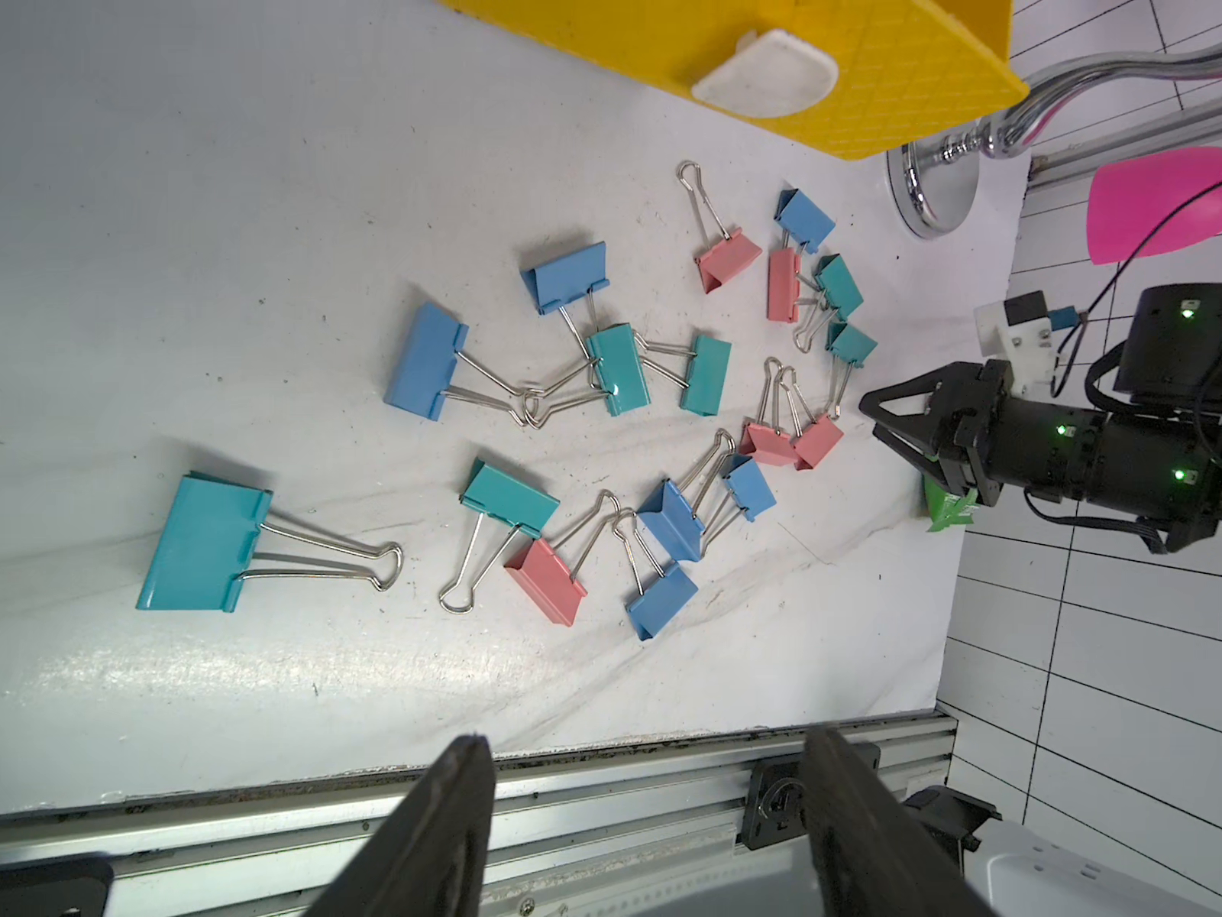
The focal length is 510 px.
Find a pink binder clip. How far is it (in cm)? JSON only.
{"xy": [732, 253], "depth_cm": 38.0}
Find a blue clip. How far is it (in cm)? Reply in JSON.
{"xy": [803, 221], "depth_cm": 41.8}
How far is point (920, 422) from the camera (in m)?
0.364
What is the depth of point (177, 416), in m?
0.216
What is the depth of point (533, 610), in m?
0.321
